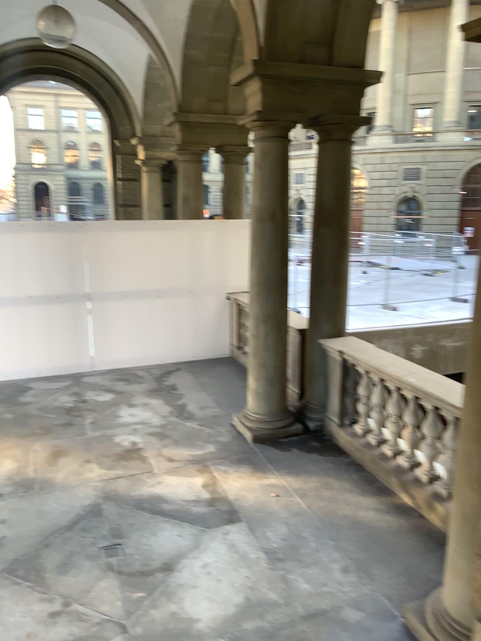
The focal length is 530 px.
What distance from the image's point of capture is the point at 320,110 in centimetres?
493

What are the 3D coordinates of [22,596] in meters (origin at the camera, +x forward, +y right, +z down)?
(3.22, -1.31, 1.70)

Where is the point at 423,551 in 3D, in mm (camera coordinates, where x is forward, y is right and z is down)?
(3627, 1250, 1614)

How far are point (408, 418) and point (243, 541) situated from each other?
1617 millimetres

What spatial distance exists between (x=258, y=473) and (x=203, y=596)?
153cm

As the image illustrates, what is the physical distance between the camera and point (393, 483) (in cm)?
436

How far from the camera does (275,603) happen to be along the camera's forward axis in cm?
317

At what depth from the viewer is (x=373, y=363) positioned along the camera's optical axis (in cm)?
472

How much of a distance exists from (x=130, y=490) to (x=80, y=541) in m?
0.68

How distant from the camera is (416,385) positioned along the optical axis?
413cm

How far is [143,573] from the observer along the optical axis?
344cm

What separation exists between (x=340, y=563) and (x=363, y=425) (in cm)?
160

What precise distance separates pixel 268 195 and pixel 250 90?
0.96 metres

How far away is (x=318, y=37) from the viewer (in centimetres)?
474

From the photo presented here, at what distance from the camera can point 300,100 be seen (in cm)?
486

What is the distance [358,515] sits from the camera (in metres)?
4.05

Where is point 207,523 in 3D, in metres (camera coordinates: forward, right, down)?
(3.96, -0.23, 1.56)
